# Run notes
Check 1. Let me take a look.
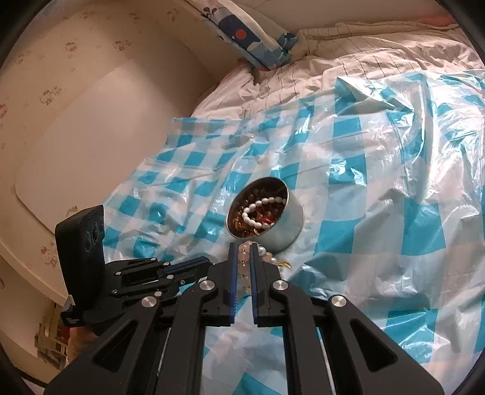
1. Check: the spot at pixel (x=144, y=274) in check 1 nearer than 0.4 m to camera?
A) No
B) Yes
B
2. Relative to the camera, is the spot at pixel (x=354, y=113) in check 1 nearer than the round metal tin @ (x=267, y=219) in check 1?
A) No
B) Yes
A
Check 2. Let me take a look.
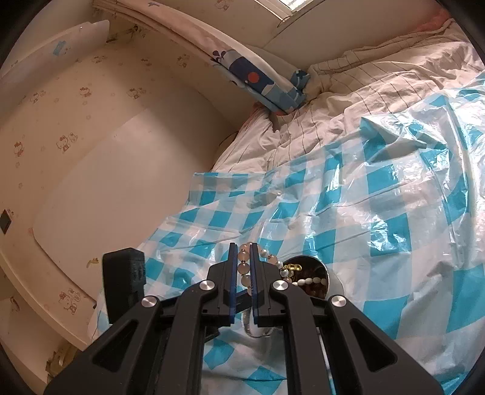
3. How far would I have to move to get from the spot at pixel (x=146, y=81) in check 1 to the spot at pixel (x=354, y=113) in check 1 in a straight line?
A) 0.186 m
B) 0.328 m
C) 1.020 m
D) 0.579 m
C
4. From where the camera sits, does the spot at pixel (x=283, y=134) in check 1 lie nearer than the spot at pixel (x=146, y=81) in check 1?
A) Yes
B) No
A
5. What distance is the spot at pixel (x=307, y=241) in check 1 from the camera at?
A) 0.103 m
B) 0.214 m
B
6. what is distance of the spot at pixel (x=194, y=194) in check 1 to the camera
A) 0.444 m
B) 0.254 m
A
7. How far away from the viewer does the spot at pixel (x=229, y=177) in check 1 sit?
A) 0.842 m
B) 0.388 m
B
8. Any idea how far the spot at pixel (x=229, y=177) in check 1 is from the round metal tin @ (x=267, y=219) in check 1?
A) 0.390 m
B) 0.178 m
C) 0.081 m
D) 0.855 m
B
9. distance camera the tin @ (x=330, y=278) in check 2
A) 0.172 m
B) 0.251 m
A
